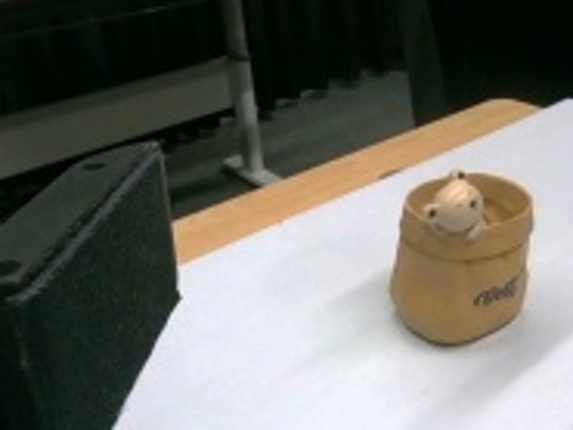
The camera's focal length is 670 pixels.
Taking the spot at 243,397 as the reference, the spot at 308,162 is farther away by 182 centimetres.
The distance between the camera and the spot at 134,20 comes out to 218 centimetres.
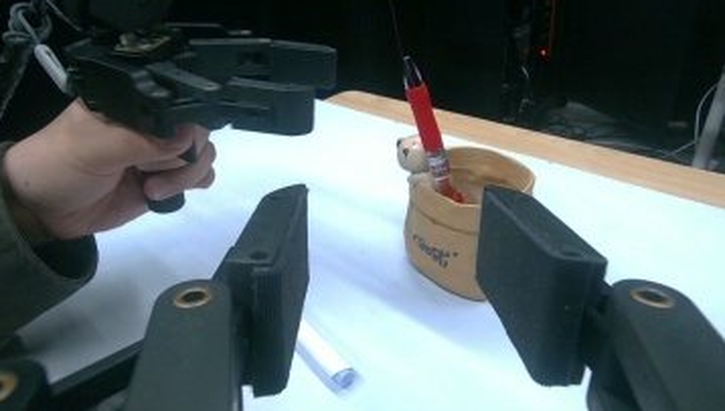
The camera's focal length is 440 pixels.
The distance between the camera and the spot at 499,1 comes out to 146 centimetres.
